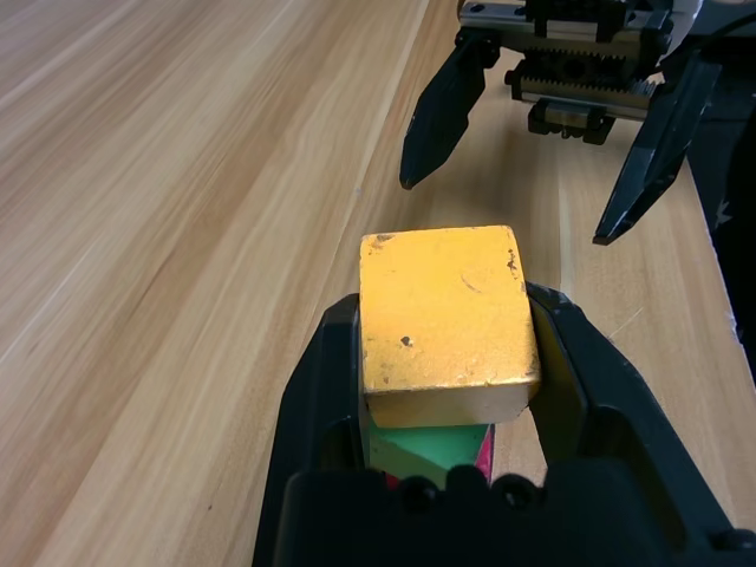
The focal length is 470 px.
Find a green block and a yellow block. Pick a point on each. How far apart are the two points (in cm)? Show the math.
Green block: pixel (427, 451), depth: about 12.4 cm
Yellow block: pixel (450, 353), depth: about 10.0 cm
Difference in the image plane: about 3.0 cm
Depth difference = 12.4 - 10.0 = 2.4 cm
Distance = sqrt(difference in the image plane^2 + depth difference^2) = sqrt(3.0^2 + 2.4^2) = 3.8 cm
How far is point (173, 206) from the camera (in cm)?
32.2
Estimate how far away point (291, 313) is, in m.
0.27
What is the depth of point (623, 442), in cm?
7.7
